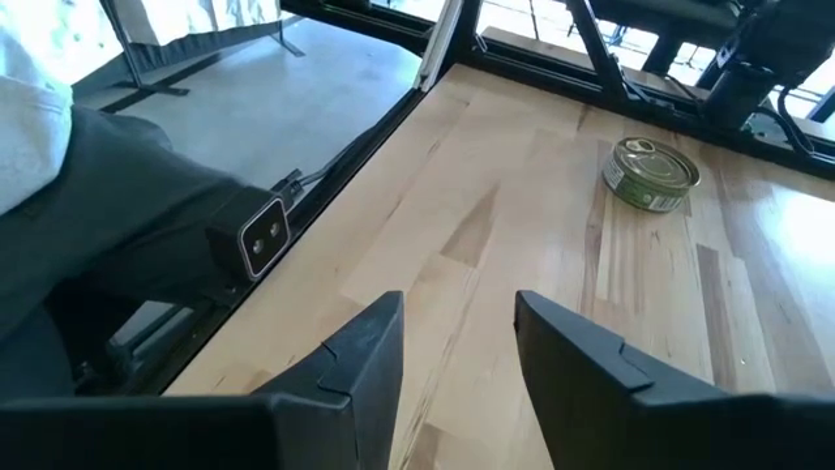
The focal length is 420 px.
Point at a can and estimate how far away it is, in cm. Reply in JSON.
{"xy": [650, 175], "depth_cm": 40.4}
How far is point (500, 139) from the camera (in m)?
0.469
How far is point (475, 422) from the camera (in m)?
0.246
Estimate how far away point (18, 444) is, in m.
0.035
